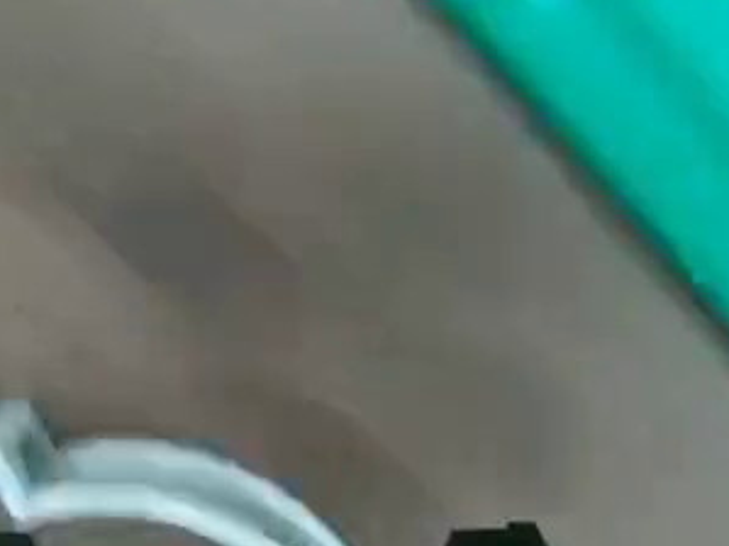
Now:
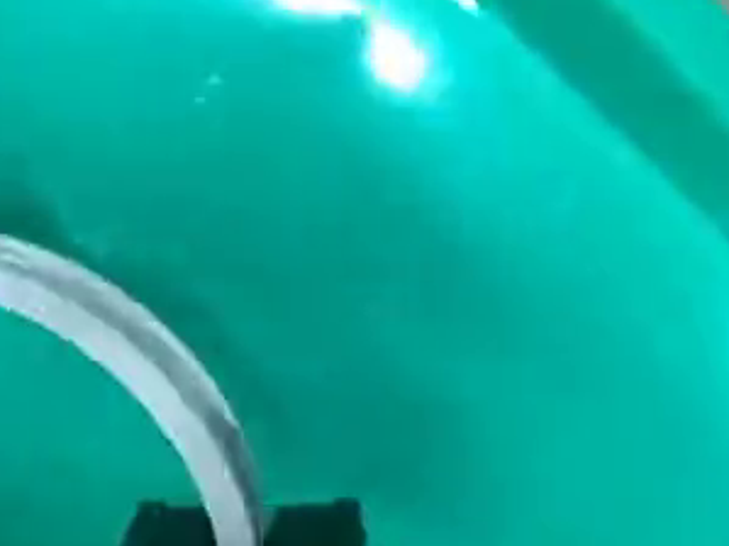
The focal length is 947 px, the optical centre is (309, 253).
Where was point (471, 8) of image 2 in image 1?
out of view
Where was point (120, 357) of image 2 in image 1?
moved
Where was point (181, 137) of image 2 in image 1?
out of view
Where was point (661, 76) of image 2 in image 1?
out of view
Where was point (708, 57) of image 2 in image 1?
out of view
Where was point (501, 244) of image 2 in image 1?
out of view
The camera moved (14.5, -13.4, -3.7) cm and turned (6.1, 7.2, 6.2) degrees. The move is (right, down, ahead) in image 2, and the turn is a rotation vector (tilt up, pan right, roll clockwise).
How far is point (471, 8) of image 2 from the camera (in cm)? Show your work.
Match in image 1: out of view, so can't triangulate
Depth by eye ≈ 19.8 cm
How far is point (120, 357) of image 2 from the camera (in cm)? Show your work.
Match in image 1: it moved, so can't triangulate
Depth by eye ≈ 12.8 cm
